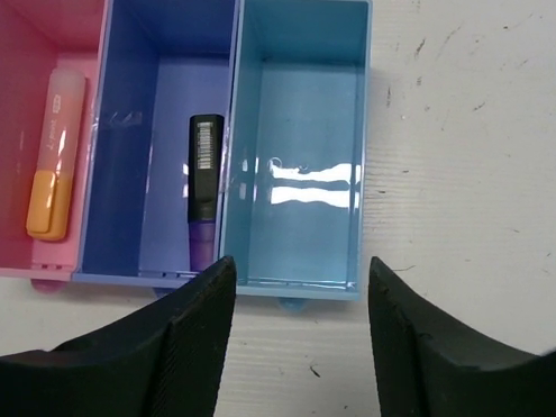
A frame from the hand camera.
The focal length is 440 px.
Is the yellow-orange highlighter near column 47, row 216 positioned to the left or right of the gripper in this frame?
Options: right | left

left

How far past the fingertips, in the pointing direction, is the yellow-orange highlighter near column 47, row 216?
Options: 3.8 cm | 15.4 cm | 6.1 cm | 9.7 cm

9.7 cm

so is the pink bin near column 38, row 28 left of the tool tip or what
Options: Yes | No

Yes

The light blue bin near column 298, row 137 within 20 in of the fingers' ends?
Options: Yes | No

Yes

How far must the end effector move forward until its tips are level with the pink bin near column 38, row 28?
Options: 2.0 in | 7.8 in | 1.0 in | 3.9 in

7.8 in

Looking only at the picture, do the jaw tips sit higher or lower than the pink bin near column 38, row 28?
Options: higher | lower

lower

